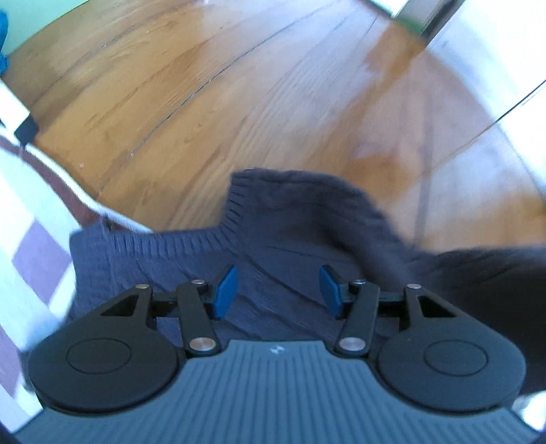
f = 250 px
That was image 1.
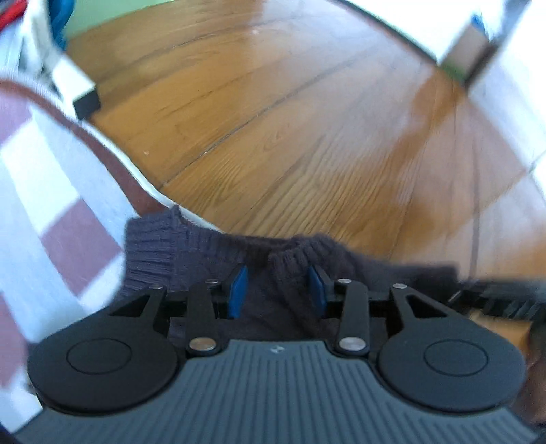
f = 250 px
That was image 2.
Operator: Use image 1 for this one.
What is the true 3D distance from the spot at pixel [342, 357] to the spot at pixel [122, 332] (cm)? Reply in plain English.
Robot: From the spot at pixel [342, 357] to the spot at pixel [122, 332] it is 6.4 centimetres.
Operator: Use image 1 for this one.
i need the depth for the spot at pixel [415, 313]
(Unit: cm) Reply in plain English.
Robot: The spot at pixel [415, 313] lies at roughly 7.5 centimetres from the camera.
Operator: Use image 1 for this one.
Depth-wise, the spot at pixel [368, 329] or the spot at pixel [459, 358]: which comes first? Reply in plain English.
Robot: Measured from the camera, the closer of the spot at pixel [368, 329] and the spot at pixel [459, 358] is the spot at pixel [459, 358].
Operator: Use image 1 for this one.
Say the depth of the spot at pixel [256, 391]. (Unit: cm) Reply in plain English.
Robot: The range from the camera to the spot at pixel [256, 391] is 5.0 centimetres.
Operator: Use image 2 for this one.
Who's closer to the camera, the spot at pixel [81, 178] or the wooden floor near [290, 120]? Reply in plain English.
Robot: Looking at the spot at pixel [81, 178] and the wooden floor near [290, 120], the camera sits closer to the spot at pixel [81, 178].
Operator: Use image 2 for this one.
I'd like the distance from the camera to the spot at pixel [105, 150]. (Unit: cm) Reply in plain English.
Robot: Measured from the camera, the spot at pixel [105, 150] is 19.0 centimetres away.
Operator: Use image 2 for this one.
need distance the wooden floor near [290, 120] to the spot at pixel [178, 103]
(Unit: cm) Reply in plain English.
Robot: The distance from the wooden floor near [290, 120] to the spot at pixel [178, 103] is 12.8 centimetres.
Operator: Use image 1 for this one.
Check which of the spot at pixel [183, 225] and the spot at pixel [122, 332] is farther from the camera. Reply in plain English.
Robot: As for the spot at pixel [183, 225] and the spot at pixel [122, 332], the farther away is the spot at pixel [183, 225].
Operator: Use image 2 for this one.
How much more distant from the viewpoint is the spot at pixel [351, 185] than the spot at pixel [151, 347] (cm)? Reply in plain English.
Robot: Subtracting the depth of the spot at pixel [151, 347] from that of the spot at pixel [351, 185] gives 19.6 centimetres.
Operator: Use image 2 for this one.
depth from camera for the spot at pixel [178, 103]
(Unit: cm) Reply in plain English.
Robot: The spot at pixel [178, 103] lies at roughly 24.0 centimetres from the camera.
